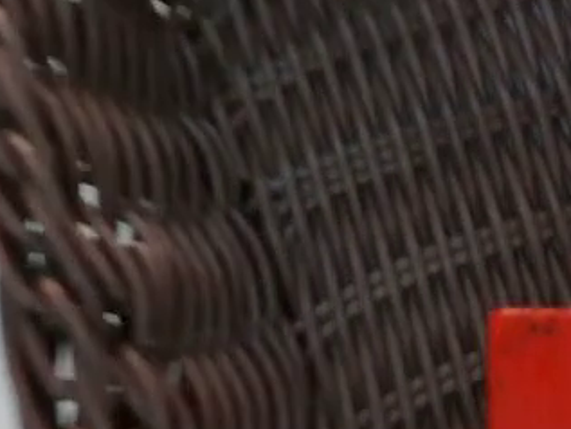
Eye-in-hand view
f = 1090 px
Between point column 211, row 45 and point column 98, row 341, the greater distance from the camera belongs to point column 211, row 45.
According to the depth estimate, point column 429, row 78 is 0.216 metres from the camera.
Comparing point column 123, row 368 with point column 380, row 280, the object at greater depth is point column 380, row 280.
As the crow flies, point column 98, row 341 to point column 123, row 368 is 0.006 metres.
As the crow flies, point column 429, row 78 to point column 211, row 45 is 0.044 metres.
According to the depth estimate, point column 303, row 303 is 0.207 metres from the camera.
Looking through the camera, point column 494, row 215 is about 0.208 metres away.
